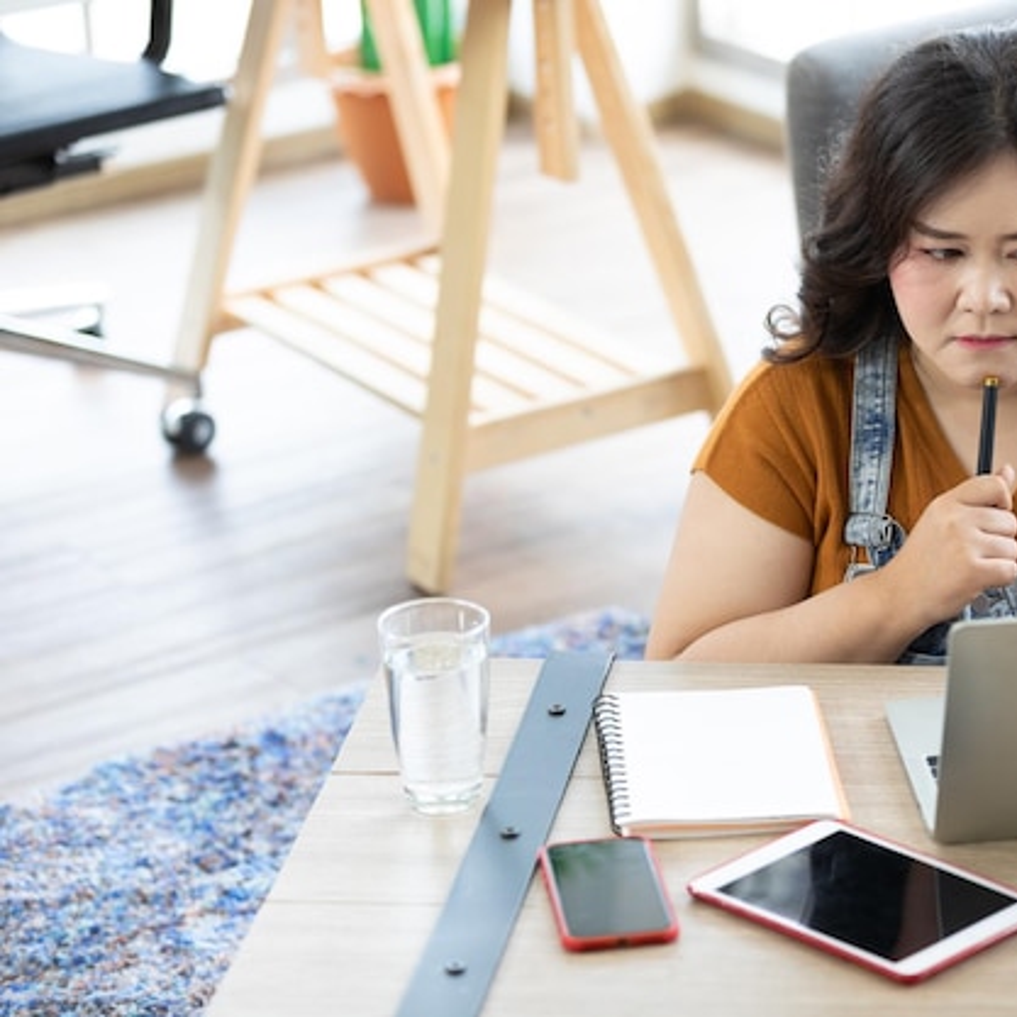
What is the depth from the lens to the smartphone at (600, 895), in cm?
245.0
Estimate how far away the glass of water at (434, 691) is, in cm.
255.5
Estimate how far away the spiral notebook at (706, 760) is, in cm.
262.0
